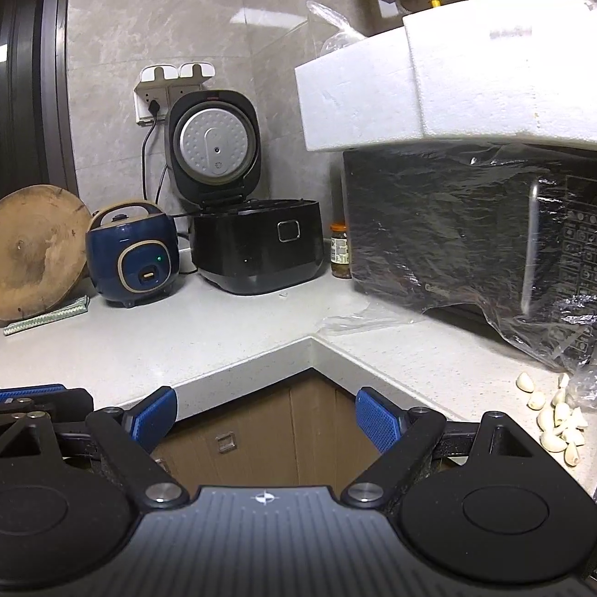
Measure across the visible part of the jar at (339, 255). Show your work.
True size ≈ 11.8 cm
Edge pixels: (336, 222), (341, 278)
Size in the image = √((341 − 336)² + (278 − 222)²) = 56 px
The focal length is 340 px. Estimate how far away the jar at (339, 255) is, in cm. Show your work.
Distance = focal length × true size ÷ size in the image = 340 × 11.8 ÷ 56 = 71.6 cm
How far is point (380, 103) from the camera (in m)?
0.39
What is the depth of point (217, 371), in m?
0.43
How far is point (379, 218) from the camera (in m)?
0.51
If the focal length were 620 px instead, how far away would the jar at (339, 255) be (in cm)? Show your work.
Distance = focal length × true size ÷ size in the image = 620 × 11.8 ÷ 56 = 130.6 cm
